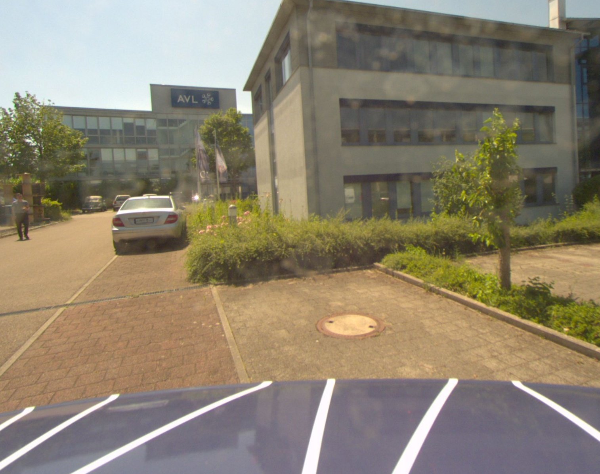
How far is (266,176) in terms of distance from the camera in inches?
917

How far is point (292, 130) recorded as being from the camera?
15.8 m

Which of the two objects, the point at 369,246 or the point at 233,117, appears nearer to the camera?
the point at 369,246

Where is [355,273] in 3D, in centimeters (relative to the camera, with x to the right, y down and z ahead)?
(107, 66, 670)

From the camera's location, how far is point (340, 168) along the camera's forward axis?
14577 mm

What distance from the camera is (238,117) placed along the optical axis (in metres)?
38.4

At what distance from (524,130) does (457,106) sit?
521 centimetres

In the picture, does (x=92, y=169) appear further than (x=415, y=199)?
Yes

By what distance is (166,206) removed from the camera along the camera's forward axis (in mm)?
10492

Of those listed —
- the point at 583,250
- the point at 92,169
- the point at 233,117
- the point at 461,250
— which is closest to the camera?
the point at 461,250

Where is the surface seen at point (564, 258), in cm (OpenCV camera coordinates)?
(570, 47, 734)

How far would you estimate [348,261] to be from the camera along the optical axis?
6.52 meters

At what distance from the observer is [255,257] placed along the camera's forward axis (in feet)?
20.6

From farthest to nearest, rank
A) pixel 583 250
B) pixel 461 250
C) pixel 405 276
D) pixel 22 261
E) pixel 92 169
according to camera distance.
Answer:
pixel 92 169 → pixel 22 261 → pixel 583 250 → pixel 461 250 → pixel 405 276

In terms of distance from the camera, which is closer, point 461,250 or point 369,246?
point 369,246

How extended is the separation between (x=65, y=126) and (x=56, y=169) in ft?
13.4

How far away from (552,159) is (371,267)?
54.2 feet

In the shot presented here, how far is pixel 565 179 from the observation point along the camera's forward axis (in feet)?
58.2

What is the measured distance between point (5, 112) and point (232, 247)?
1437 inches

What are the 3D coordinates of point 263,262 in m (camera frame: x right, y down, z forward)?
(-0.57, 0.41, 6.24)

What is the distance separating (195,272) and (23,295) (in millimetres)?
2914

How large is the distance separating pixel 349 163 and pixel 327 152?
1.07 metres

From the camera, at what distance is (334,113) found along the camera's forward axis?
14254mm
